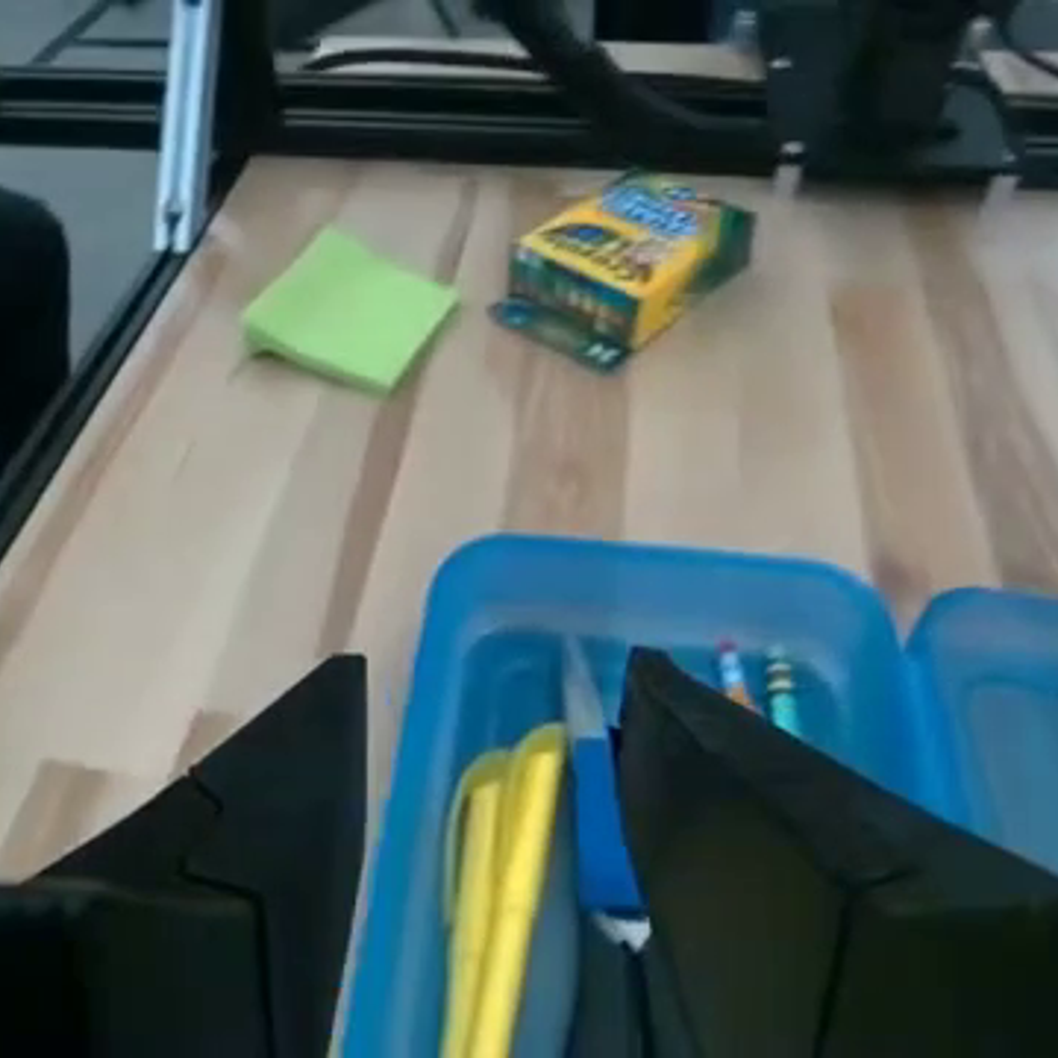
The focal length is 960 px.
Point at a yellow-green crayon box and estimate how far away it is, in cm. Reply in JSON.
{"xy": [642, 248], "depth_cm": 42.9}
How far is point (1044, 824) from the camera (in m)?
0.272
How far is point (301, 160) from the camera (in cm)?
56.9
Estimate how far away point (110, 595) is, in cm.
35.2
